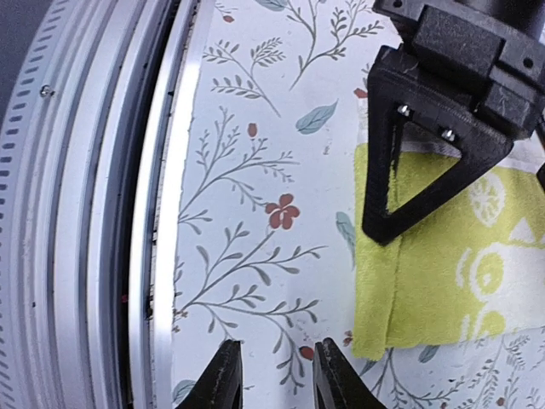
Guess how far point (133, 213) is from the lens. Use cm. I'd say 17.4 cm.
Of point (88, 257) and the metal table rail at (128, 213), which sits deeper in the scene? Probably the metal table rail at (128, 213).
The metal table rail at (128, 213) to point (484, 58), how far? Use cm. 20.0 cm or so.
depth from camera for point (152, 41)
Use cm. 17.8 cm or so.
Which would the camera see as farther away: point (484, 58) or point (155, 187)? It's point (155, 187).
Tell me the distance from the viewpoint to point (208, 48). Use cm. I'd say 16.7 cm.
